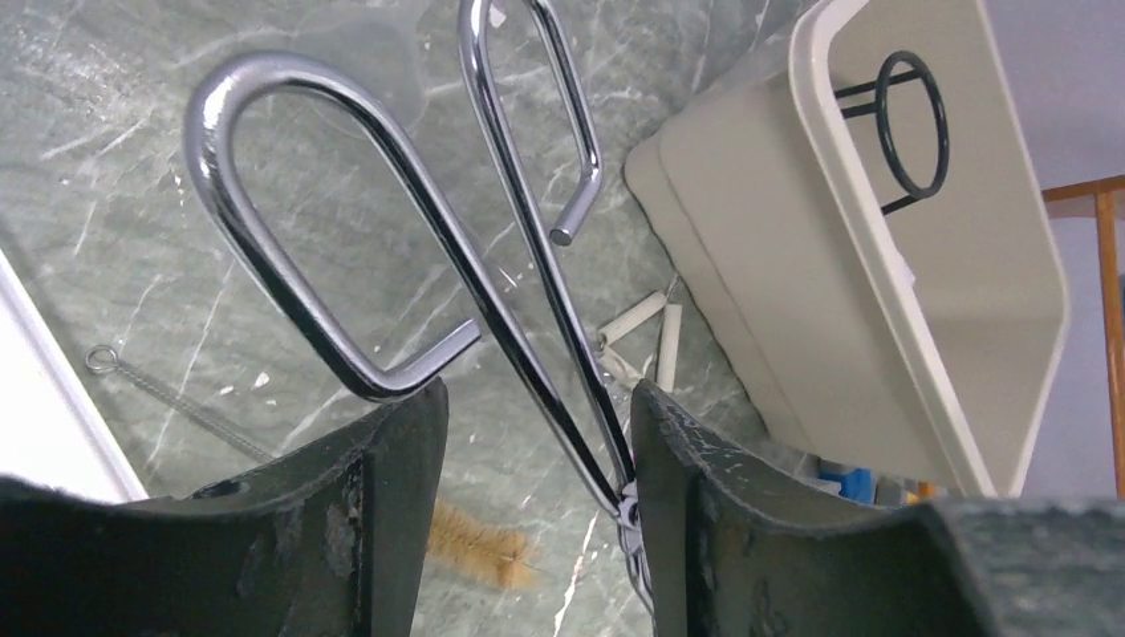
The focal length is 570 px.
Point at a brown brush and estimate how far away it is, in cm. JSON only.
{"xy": [486, 551], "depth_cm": 26.8}
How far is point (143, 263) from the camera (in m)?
0.212
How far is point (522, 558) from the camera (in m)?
0.276
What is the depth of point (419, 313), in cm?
27.4
